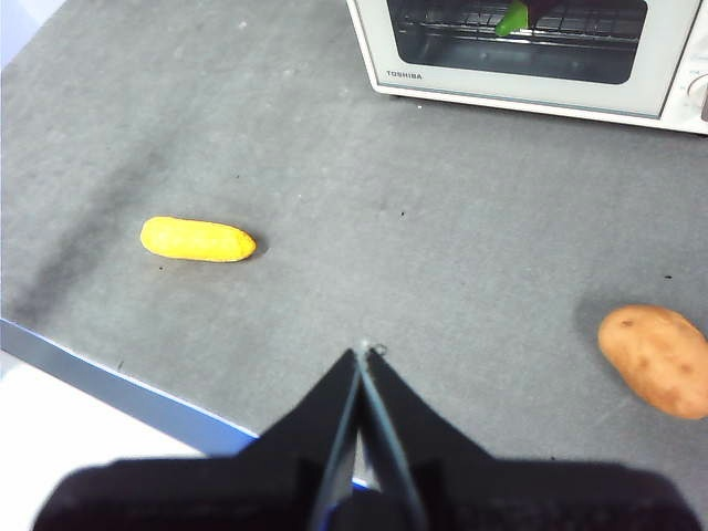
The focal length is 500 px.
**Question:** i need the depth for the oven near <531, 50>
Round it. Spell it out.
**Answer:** forty-seven centimetres

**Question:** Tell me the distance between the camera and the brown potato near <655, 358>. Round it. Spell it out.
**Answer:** thirty-six centimetres

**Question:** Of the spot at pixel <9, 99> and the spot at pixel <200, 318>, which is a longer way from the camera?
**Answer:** the spot at pixel <9, 99>

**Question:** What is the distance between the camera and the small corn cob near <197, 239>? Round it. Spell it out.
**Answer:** fifty-two centimetres

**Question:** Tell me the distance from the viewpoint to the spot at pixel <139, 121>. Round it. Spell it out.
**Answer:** sixty-nine centimetres

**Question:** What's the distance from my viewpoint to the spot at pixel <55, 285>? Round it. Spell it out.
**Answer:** fifty-nine centimetres

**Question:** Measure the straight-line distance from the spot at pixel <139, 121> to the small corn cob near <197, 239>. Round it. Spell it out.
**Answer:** twenty-eight centimetres

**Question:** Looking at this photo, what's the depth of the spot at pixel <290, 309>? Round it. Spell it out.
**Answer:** fifty-one centimetres

